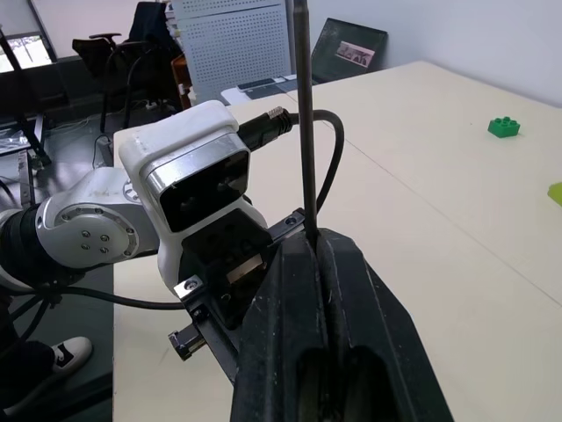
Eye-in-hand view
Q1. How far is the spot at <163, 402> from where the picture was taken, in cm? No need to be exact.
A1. 27 centimetres

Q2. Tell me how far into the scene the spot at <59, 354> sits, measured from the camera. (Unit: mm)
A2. 1004 millimetres

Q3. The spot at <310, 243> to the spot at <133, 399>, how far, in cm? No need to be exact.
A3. 26 centimetres

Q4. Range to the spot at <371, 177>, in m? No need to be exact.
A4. 0.49 metres

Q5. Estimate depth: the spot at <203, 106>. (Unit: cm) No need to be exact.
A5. 14 centimetres

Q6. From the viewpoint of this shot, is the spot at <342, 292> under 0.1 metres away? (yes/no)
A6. yes

